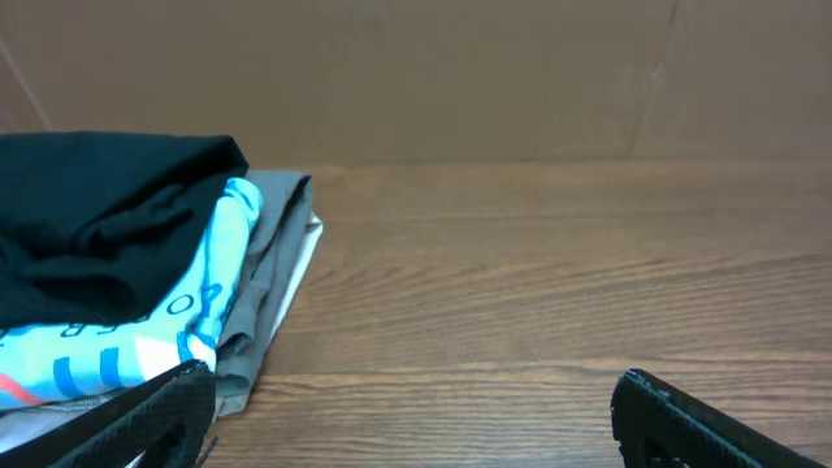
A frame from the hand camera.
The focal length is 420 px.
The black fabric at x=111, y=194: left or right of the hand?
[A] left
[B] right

[A] left

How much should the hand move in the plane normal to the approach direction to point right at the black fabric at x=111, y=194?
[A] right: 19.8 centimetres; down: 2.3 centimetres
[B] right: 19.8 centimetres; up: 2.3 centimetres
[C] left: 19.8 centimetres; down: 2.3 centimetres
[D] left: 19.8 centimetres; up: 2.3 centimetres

[C] left: 19.8 centimetres; down: 2.3 centimetres

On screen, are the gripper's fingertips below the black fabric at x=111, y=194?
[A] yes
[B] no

[A] yes

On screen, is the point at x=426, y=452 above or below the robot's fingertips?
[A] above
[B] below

[B] below

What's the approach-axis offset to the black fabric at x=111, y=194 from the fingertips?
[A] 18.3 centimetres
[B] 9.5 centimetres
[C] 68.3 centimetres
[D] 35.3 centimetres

[A] 18.3 centimetres

